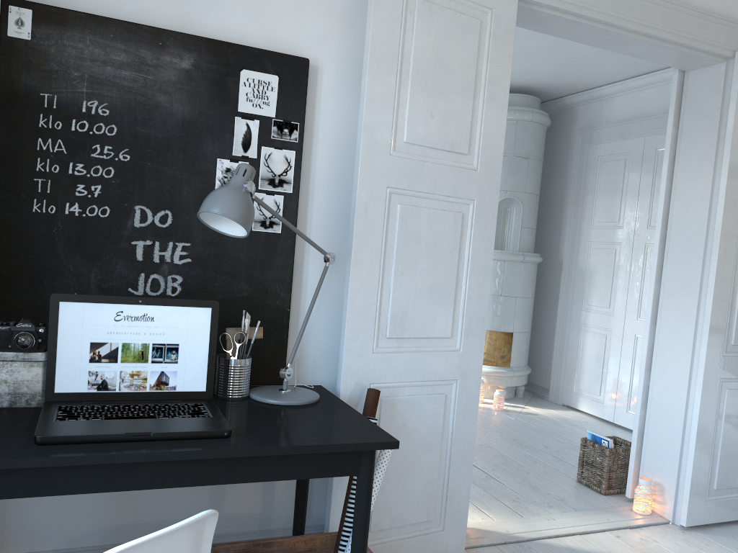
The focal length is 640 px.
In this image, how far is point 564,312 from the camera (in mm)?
5790

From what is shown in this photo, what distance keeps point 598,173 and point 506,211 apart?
32.9 inches

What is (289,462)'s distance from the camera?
64.6 inches

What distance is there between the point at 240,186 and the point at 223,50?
2.12 ft

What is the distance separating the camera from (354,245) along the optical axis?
2.24 m

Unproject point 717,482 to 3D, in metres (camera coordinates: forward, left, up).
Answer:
(3.23, -1.76, -0.98)

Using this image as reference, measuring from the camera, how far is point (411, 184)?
7.71 feet

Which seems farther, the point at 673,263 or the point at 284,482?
the point at 673,263

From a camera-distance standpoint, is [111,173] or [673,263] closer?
[111,173]

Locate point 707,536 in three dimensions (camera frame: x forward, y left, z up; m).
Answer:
(3.13, -1.65, -1.22)

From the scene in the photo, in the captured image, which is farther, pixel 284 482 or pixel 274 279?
pixel 284 482

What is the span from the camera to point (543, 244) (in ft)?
20.4

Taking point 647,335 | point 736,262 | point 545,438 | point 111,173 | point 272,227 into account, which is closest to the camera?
point 111,173

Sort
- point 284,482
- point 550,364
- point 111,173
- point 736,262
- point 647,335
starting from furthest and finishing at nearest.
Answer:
point 550,364 > point 647,335 > point 736,262 > point 284,482 > point 111,173

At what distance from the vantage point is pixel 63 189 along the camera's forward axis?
6.49 feet

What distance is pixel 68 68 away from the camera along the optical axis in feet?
6.42

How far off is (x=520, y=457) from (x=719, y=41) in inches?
103

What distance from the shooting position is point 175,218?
2.12 metres

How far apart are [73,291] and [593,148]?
4748 mm

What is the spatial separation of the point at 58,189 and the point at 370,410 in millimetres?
1246

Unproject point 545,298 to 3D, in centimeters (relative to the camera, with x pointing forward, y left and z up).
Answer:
(613, -170, -10)

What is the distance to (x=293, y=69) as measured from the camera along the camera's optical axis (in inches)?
87.7

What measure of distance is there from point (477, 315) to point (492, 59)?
101cm
